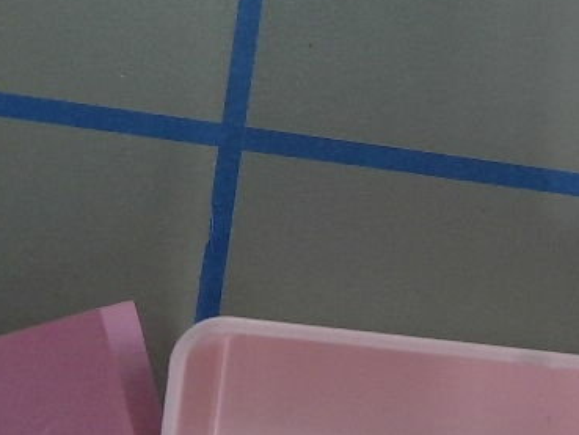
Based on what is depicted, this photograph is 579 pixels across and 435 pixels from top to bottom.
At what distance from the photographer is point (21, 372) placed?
246mm

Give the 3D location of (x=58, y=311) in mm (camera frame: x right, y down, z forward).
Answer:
(-97, 40, 305)

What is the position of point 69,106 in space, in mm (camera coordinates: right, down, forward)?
(-92, -47, 309)

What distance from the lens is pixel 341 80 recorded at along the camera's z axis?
0.314 metres

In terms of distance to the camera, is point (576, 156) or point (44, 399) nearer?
point (44, 399)

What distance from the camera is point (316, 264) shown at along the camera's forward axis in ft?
1.016

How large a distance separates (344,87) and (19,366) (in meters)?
0.171

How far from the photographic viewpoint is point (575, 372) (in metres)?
0.309

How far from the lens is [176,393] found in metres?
0.205

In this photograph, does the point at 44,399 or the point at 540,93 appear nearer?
the point at 44,399

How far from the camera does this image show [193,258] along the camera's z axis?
30.8 centimetres

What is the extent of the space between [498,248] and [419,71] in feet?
0.276

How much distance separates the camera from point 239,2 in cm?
31.4

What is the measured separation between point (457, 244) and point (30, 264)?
181mm

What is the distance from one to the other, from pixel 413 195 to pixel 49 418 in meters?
0.170

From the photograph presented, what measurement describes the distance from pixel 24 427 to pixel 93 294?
0.238 ft

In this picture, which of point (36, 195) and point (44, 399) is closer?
point (44, 399)

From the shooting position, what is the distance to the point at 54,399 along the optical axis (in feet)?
0.807

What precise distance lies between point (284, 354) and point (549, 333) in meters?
0.116

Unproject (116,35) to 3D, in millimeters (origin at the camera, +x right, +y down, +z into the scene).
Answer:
(-73, -77, 312)

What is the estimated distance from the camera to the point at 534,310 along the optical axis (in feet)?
1.023
